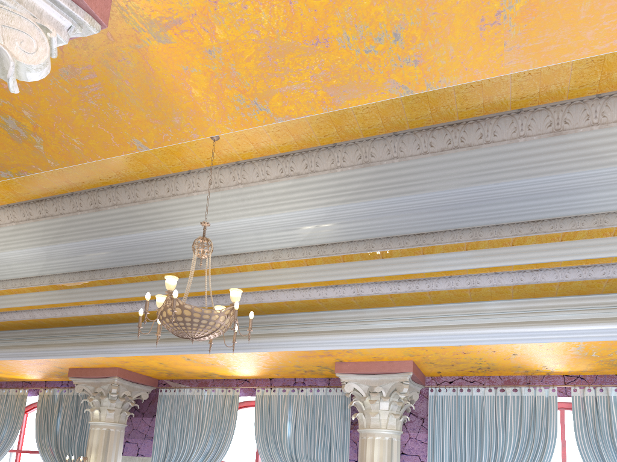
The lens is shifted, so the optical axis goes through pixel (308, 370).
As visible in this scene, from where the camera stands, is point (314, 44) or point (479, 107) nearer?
point (314, 44)

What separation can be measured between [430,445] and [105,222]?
5.19 m

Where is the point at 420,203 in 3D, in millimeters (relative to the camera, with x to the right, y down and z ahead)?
(1118, -1660, 5136)

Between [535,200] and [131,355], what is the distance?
5.54m

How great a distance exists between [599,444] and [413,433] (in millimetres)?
2366

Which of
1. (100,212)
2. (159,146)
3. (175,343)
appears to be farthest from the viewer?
(175,343)

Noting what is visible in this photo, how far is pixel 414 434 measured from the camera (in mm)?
7500

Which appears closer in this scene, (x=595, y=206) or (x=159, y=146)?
(x=159, y=146)

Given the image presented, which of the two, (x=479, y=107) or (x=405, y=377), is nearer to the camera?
(x=479, y=107)

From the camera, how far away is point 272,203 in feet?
18.1

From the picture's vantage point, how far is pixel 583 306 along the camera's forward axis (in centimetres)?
550

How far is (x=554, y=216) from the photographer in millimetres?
4914

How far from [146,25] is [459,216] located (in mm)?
3971

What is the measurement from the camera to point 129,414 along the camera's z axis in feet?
28.8

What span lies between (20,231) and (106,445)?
140 inches

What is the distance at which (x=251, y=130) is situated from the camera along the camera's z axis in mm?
4956

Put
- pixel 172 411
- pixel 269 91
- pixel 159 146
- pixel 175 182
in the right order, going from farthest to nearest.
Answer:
pixel 172 411
pixel 175 182
pixel 159 146
pixel 269 91

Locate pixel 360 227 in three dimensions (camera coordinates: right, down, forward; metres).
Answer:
(0.55, -1.53, 5.54)

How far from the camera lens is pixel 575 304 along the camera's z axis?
5608 mm

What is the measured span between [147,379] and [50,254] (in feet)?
9.07

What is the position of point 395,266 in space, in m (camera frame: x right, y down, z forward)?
(0.94, -1.12, 5.57)

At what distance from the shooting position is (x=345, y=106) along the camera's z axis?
7.01 ft

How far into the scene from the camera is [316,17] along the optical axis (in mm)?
1730
